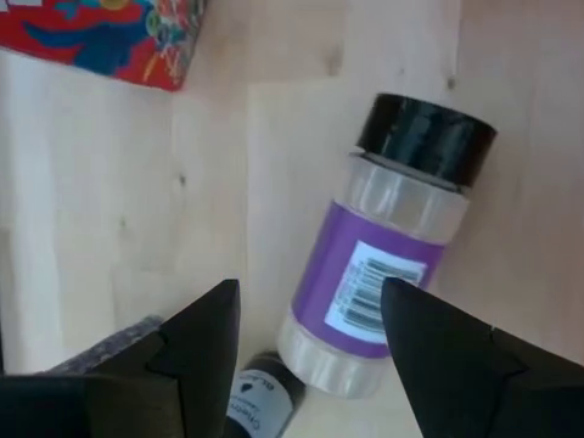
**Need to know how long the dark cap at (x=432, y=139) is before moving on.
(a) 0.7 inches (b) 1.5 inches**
(b) 1.5 inches

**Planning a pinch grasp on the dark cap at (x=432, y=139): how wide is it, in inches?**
0.8 inches

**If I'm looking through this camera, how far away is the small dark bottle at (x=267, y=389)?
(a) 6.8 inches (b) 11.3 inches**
(a) 6.8 inches

